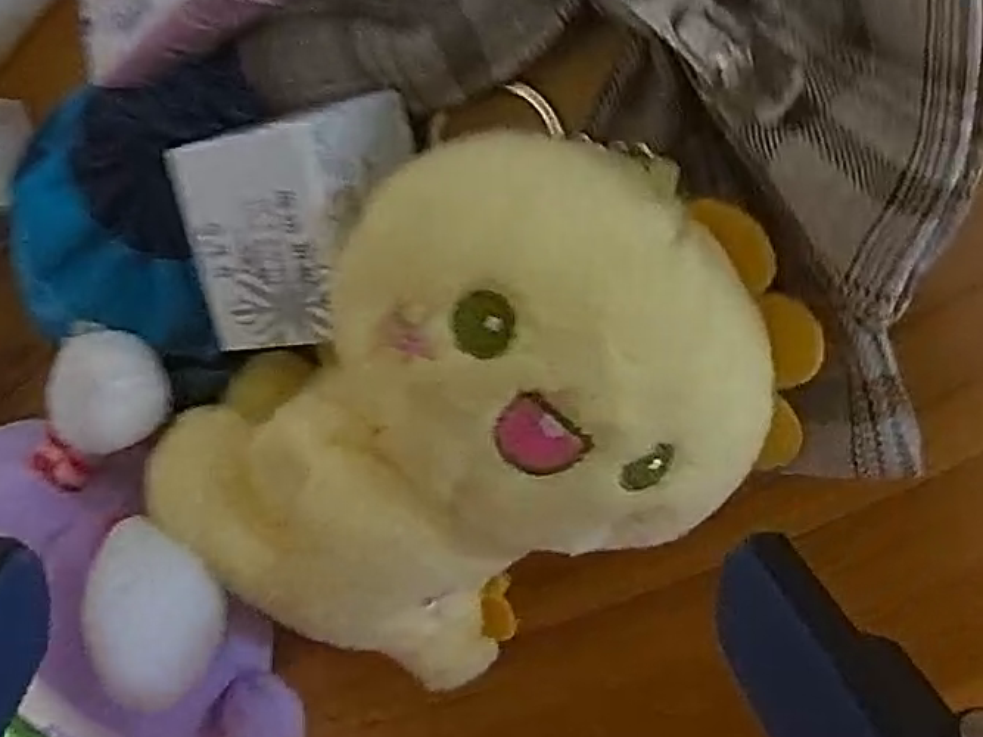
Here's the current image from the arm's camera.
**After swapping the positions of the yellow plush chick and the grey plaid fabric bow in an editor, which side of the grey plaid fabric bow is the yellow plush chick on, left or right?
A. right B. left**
A

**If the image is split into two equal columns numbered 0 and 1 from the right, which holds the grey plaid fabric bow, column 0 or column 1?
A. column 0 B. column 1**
A

